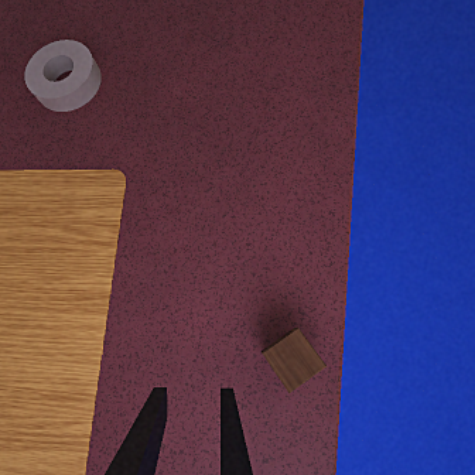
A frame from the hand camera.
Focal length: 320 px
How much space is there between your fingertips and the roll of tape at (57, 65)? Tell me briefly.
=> 0.360 m.
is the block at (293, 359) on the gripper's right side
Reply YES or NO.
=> YES
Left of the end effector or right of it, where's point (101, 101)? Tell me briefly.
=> Going by the photo, left.
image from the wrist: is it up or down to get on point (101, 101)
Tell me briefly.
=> Head up to aim at point (101, 101).
